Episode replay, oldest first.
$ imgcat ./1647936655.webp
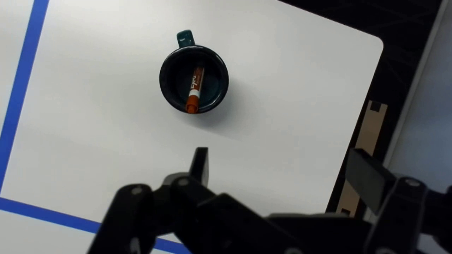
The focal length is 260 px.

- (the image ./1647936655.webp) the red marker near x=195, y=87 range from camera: 40.3 centimetres
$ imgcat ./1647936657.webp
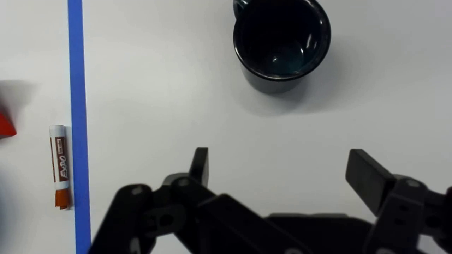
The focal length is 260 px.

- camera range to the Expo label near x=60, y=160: 38.1 centimetres
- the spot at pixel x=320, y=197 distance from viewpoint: 35.2 centimetres
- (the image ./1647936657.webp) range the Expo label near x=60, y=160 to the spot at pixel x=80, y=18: 21.8 centimetres
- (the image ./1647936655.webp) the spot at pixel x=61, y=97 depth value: 46.8 centimetres
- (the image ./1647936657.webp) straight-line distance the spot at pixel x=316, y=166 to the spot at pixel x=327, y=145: 3.3 centimetres
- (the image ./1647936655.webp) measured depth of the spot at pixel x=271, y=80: 49.3 centimetres
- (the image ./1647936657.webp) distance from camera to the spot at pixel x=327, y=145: 35.5 centimetres
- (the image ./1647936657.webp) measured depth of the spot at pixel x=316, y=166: 35.5 centimetres
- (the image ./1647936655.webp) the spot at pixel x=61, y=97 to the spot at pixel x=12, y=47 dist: 11.5 centimetres
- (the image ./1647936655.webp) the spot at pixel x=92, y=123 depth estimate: 47.8 centimetres
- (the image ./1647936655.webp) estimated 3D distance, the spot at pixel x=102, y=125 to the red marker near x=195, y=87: 20.5 centimetres
